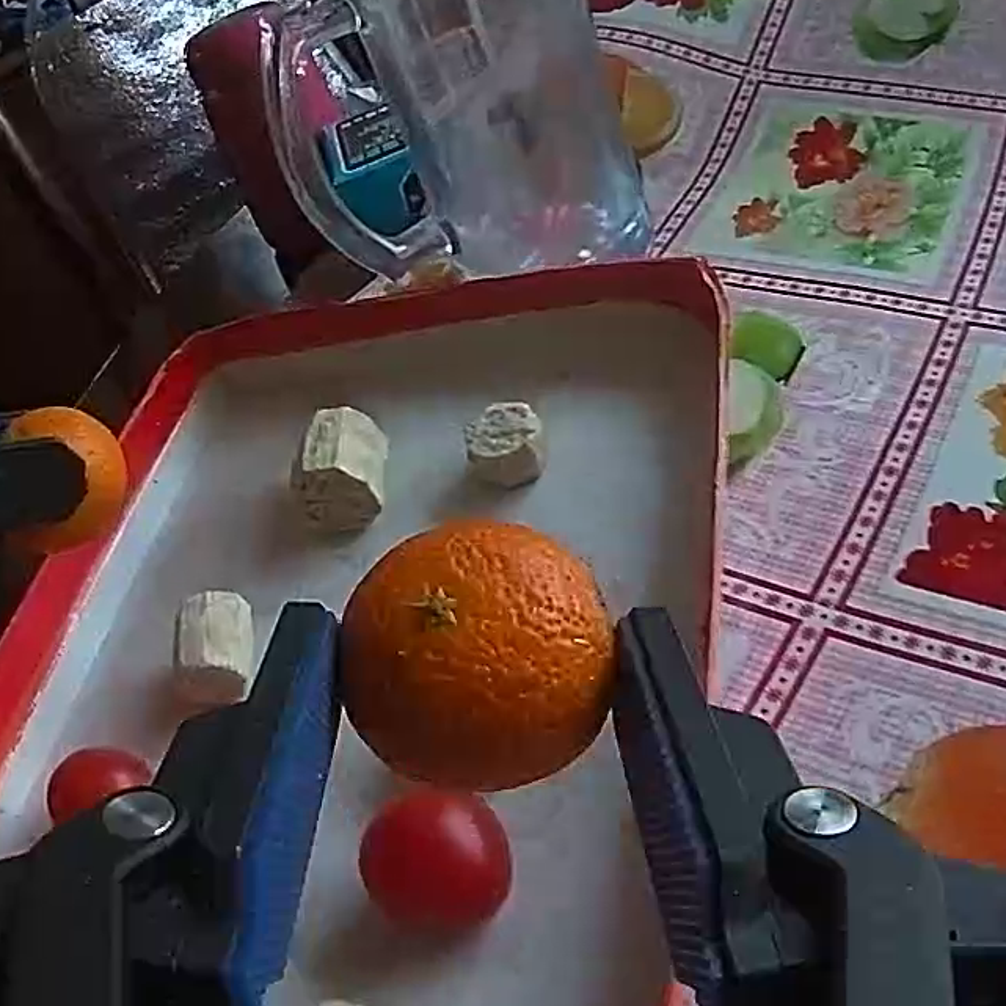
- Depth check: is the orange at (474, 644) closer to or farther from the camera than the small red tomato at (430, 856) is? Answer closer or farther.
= closer
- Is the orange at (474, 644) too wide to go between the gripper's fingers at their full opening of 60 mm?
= Nope.
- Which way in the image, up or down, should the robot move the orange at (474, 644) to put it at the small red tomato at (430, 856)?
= down
